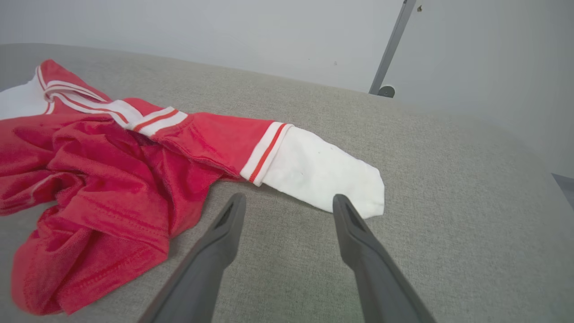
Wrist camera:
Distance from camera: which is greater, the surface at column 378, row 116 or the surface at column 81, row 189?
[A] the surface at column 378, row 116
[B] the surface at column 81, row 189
[A] the surface at column 378, row 116
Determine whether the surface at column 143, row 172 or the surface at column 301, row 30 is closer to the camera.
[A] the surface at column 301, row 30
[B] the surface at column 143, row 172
[B] the surface at column 143, row 172
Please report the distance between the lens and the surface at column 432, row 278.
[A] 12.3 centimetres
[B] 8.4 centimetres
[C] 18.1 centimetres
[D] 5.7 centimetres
[C] 18.1 centimetres
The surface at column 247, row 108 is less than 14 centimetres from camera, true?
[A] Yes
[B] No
[B] No
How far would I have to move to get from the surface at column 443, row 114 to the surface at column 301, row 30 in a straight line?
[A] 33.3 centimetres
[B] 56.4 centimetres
[A] 33.3 centimetres
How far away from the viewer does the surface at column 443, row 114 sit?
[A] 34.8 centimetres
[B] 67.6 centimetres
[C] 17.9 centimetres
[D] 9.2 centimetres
[A] 34.8 centimetres
